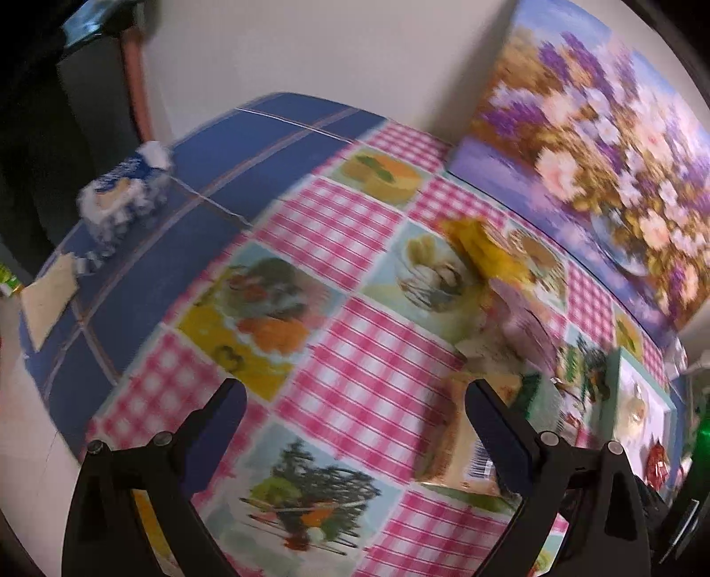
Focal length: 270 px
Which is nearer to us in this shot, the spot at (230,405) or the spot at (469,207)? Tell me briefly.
The spot at (230,405), I think.

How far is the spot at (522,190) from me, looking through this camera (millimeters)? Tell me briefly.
Roughly 327 mm.

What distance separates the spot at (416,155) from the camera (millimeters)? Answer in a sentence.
The spot at (416,155) sits about 387 mm away.

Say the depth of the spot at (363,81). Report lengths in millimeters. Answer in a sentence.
Its depth is about 407 mm.

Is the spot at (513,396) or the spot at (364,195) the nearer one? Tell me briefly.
The spot at (513,396), it seems.

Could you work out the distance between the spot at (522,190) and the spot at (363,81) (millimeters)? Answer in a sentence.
My estimate is 367 mm.

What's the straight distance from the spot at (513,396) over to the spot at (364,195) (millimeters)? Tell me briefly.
Around 273 mm.

